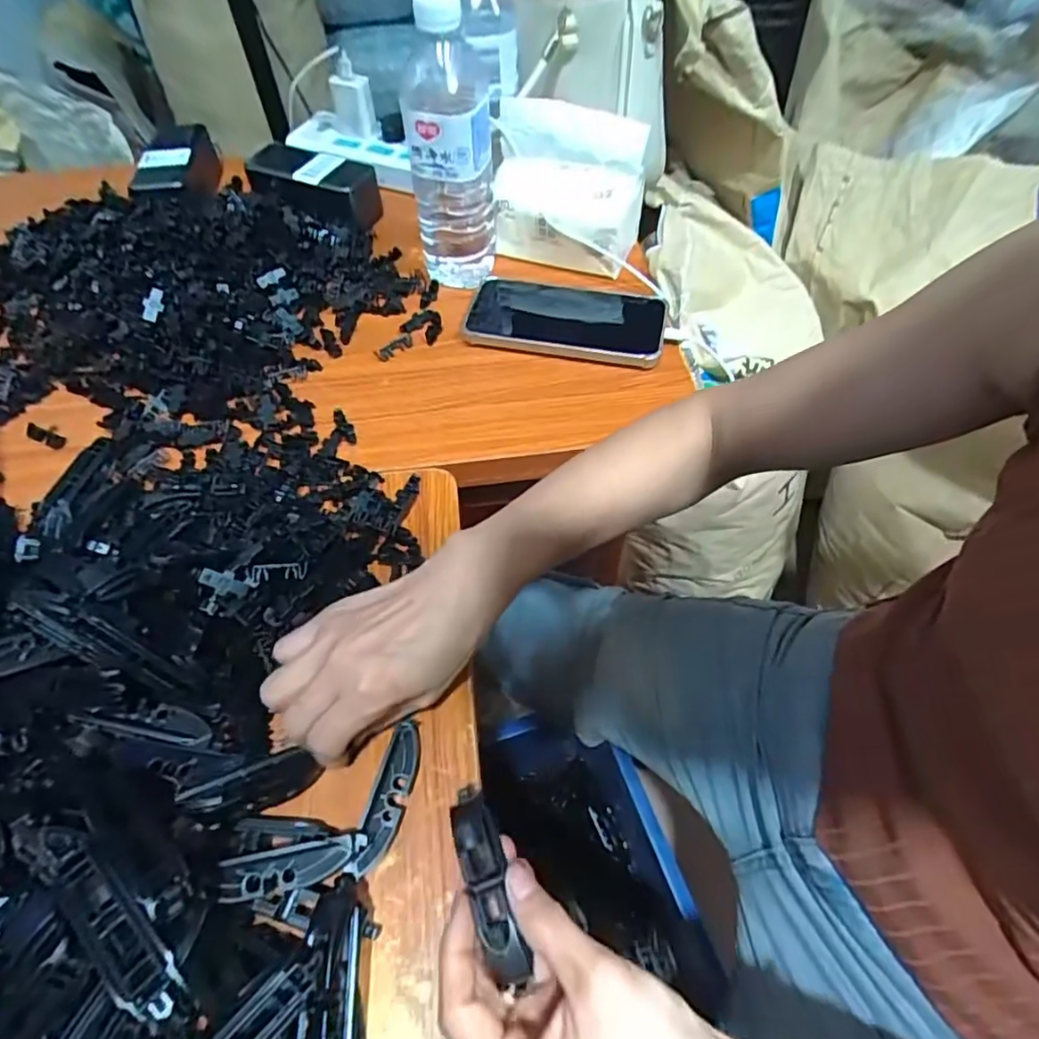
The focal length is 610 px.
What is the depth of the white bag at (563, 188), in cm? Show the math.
Endpoints: (572, 104), (572, 270)
True span ~ 14.8 cm
Span in pixels = 270 - 104 = 166 px
Distance = focal length * true span / span in pixels = 610 * 14.8 / 166 = 54.4 cm
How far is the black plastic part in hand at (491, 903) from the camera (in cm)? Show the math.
Endpoints: (461, 789), (517, 993)
True span ~ 9.4 cm
Span in pixels = sqrt((517 - 461)**2 + (993 - 789)**2) = 212 px
Distance = focal length * true span / span in pixels = 610 * 9.4 / 212 = 27.0 cm
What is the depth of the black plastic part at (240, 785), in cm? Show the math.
Endpoints: (187, 810), (316, 761)
True span ~ 7.1 cm
Span in pixels = sqrt((316 - 187)**2 + (810 - 761)**2) = 138 px
Distance = focal length * true span / span in pixels = 610 * 7.1 / 138 = 31.4 cm
